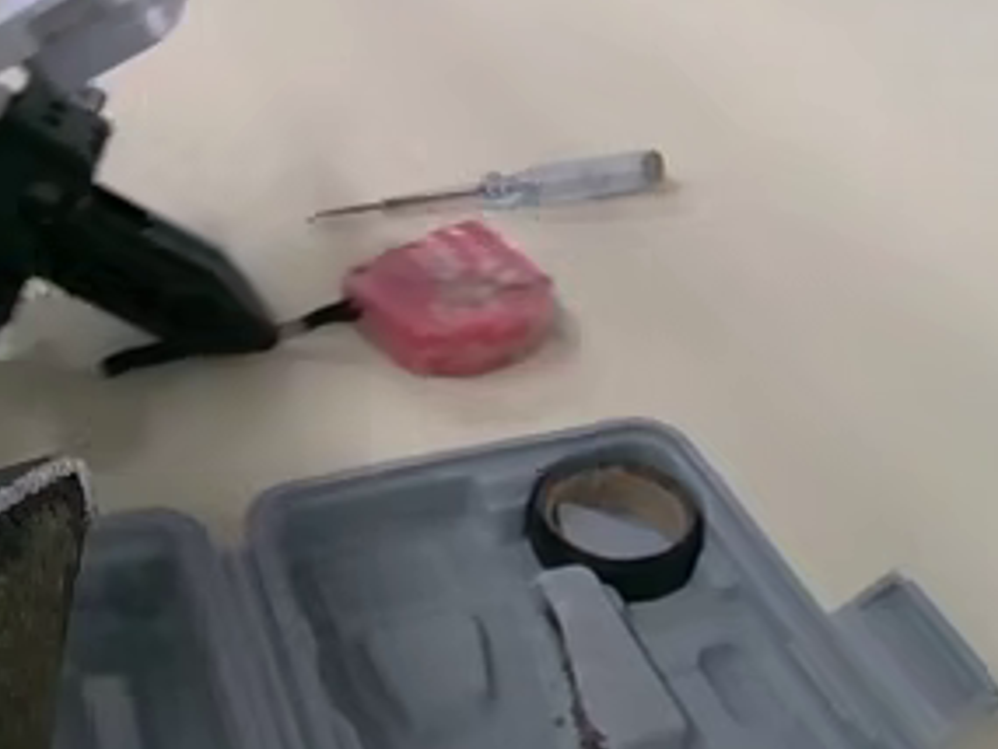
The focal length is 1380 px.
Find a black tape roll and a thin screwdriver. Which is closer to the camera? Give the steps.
Black tape roll: at (625, 488), depth ~ 34.9 cm
Thin screwdriver: at (618, 173), depth ~ 49.5 cm
Depths: 34.9 < 49.5
Answer: black tape roll
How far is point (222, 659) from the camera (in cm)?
30.0
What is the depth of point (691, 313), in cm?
44.2
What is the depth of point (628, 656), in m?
0.305
